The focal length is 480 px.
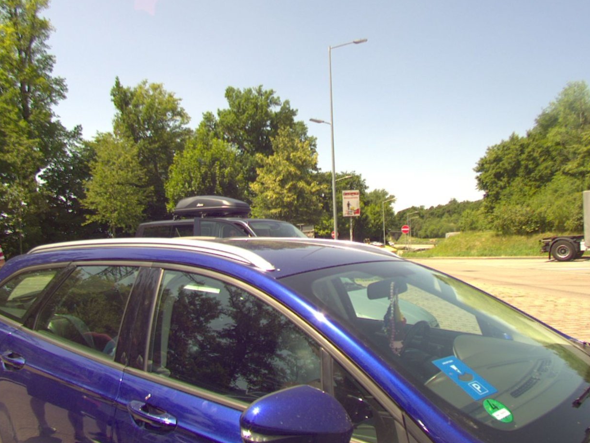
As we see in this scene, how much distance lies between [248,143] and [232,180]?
4140 cm

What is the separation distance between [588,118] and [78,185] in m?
43.5

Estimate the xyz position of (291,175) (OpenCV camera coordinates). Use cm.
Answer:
(-21, -230, 2495)

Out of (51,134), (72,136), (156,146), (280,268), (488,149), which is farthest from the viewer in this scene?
(488,149)

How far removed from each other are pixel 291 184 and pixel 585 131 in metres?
35.6

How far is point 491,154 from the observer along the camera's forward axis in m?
49.6

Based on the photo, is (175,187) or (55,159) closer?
(175,187)

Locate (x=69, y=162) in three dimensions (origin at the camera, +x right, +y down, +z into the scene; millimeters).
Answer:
(-19189, -4844, 39751)

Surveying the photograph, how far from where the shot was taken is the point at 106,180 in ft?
99.2

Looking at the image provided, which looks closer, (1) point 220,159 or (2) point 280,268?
(2) point 280,268

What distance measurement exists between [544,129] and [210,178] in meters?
36.2

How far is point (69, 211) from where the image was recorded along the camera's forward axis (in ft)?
131

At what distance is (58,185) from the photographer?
36.2 meters

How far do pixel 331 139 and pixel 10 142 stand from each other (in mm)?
19443

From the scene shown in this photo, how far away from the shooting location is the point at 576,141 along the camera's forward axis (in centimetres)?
4600

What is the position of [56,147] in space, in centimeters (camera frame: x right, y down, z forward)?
(-2217, -664, 4333)

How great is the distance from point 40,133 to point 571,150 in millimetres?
41847

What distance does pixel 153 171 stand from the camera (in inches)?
1837

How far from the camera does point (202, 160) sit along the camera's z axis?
3466 cm

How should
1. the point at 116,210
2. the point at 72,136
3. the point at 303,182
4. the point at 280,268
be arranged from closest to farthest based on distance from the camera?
the point at 280,268, the point at 303,182, the point at 116,210, the point at 72,136

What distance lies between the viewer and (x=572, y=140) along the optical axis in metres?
45.3

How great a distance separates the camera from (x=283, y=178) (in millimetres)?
24317

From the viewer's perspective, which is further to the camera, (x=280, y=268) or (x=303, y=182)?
(x=303, y=182)
